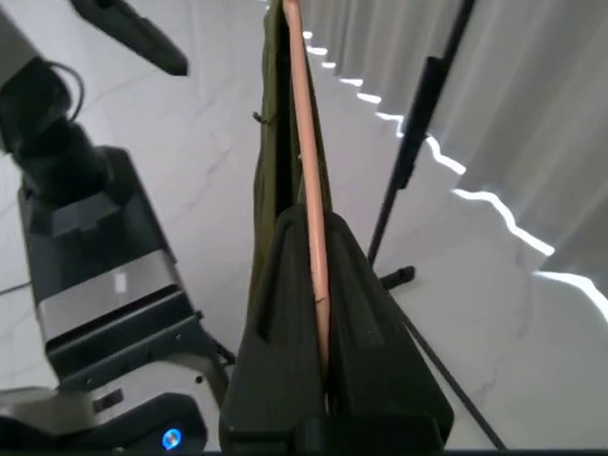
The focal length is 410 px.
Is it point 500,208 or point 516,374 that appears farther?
point 500,208

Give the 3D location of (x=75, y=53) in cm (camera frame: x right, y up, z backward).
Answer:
(-124.3, 94.9, -212.1)

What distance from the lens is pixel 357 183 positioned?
1591mm

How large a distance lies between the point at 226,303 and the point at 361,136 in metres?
0.976

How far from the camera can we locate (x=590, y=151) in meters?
1.200

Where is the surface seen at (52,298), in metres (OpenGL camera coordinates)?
(-0.260, -0.073, -0.403)

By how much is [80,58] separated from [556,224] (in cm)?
231.5

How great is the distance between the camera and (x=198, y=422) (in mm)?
355

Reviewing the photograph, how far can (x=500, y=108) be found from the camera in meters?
1.382

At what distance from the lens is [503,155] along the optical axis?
4.786 ft

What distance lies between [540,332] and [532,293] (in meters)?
0.135

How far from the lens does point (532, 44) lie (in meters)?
1.229

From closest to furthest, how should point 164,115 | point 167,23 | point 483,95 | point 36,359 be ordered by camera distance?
point 36,359 < point 483,95 < point 164,115 < point 167,23

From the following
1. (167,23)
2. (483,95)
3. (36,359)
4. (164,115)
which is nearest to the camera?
(36,359)

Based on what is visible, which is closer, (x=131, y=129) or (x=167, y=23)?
(x=131, y=129)

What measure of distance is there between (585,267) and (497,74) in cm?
67.3

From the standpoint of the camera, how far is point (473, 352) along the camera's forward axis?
117.5 cm

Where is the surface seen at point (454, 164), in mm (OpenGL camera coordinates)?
(591, 255, -1666)

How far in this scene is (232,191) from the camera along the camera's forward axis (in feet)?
4.963

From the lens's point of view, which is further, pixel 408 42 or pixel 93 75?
pixel 93 75

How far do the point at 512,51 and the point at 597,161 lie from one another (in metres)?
0.416

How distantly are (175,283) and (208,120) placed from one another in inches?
58.77

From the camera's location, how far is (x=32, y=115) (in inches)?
15.44
